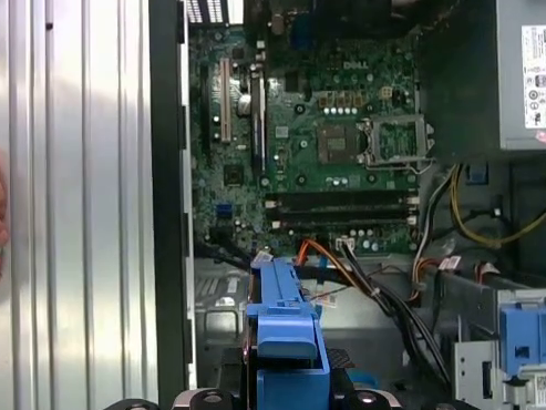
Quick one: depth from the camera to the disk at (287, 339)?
130 mm
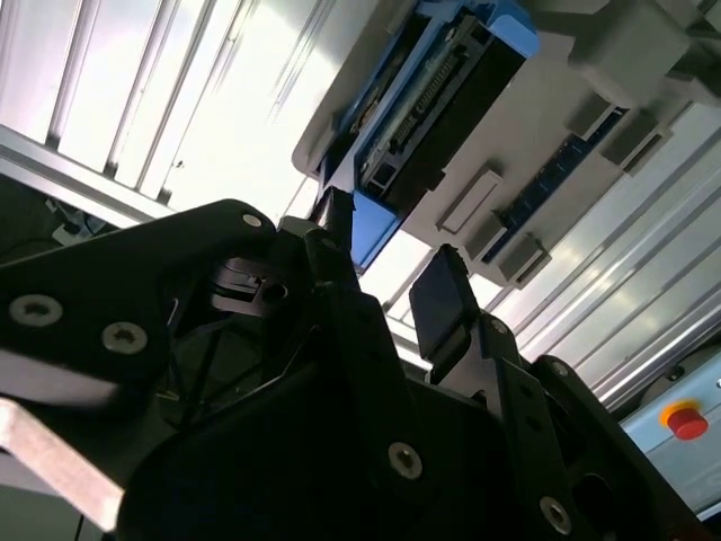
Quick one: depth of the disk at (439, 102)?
151 mm
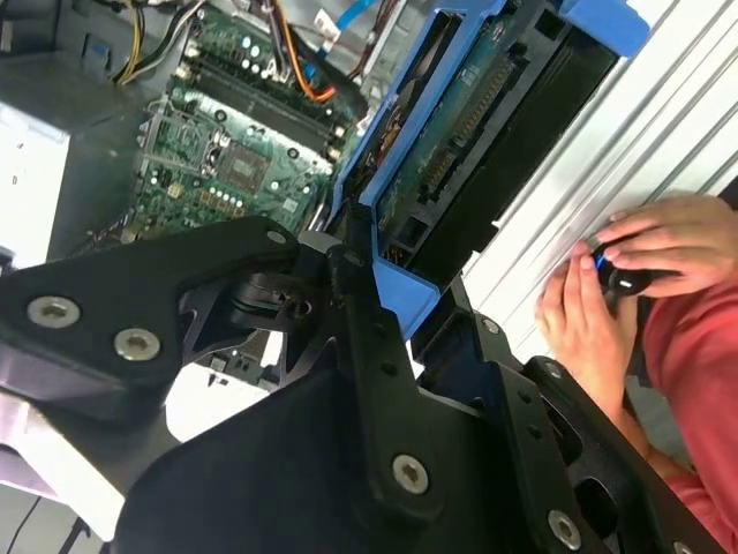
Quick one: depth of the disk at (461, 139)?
121 mm
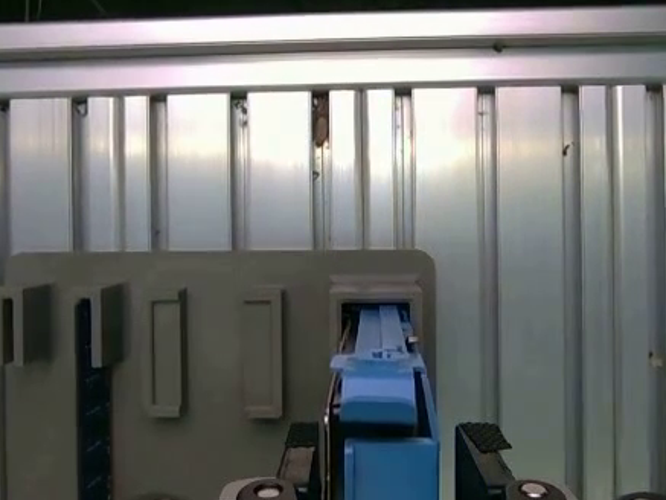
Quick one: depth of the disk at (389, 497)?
134 mm
